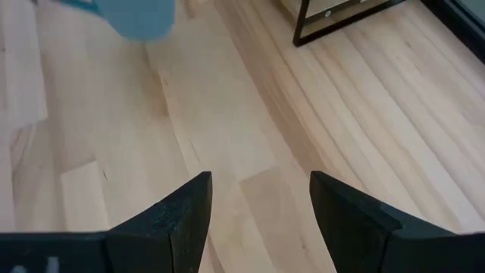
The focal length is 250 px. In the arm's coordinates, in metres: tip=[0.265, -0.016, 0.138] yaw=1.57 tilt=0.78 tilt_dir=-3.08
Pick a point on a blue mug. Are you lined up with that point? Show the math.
Blue mug: pixel (140, 18)
Going straight down, the gripper lands at: (259, 217)
Offset right in the image ≈ -0.091 m
Offset up in the image ≈ 0.135 m
Image right, in the arm's axes = (cos(yaw), sin(yaw)) = (cos(1.57), sin(1.57)) = (0.001, 1.000)
Image up, in the arm's axes = (-sin(yaw), cos(yaw)) = (-1.000, 0.001)
Move = offset right × image right + offset up × image up = -0.091 × (0.001, 1.000) + 0.135 × (-1.000, 0.001) = (-0.135, -0.091) m
Goal = tip + move = (0.265, -0.016) + (-0.135, -0.091) = (0.130, -0.107) m
Distance to move = √((-0.135)² + (-0.091)²) = 0.163 m
Lined up (within 0.02 m)? 0.163 ≥ 0.02, so no
